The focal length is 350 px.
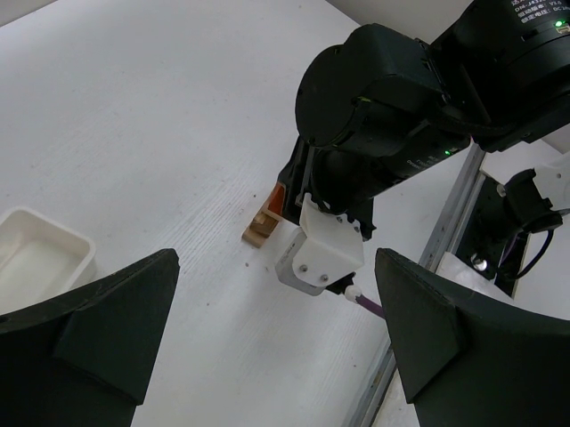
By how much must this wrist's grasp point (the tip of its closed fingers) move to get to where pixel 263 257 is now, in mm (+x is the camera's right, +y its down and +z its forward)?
(-27, 36, 319)

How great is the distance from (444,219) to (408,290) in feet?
1.724

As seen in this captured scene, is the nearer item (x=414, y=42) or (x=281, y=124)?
(x=414, y=42)

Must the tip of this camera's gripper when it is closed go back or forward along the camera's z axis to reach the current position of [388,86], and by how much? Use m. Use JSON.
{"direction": "forward", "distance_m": 0.030}

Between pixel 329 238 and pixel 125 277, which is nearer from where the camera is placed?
pixel 125 277

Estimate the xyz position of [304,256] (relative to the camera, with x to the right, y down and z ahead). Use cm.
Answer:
(1.2, 2.8, 25.6)

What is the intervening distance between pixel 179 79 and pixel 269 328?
401 millimetres

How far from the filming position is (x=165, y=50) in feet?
1.836

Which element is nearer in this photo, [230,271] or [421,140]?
[421,140]

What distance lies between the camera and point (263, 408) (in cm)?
39.7

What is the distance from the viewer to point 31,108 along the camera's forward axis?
0.460 meters

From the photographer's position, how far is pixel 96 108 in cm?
48.7

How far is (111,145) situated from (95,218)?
0.109 metres

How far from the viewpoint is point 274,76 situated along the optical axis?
0.602m

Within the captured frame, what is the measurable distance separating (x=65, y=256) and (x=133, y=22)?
40.1 cm

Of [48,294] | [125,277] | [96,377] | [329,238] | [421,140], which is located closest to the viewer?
[96,377]

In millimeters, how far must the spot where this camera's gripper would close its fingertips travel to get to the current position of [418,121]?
126

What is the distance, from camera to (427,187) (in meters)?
0.601

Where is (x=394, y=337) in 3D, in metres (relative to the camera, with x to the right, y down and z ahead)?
(0.037, 0.041, 0.120)

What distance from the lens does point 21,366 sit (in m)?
0.063

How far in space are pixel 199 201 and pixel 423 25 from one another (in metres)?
0.595

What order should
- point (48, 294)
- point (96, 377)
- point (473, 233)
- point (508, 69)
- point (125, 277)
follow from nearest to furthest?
point (96, 377) → point (125, 277) → point (508, 69) → point (48, 294) → point (473, 233)

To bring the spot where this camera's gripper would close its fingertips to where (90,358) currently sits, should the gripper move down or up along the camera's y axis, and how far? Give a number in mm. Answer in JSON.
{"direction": "down", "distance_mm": 18}

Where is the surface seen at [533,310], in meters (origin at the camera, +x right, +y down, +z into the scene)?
(0.398, 0.148, 0.557)

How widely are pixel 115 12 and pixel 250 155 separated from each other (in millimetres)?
331

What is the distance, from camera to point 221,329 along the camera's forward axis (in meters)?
0.418

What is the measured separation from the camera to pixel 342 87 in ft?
0.620
